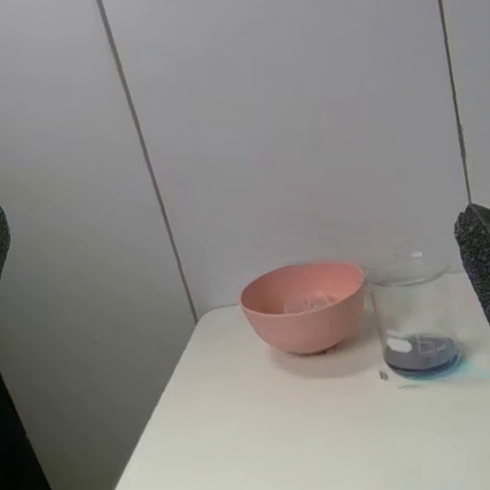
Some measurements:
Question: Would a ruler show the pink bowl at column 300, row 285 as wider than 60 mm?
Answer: Yes

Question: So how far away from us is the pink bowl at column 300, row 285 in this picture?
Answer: It's roughly 28.8 in from the lens.

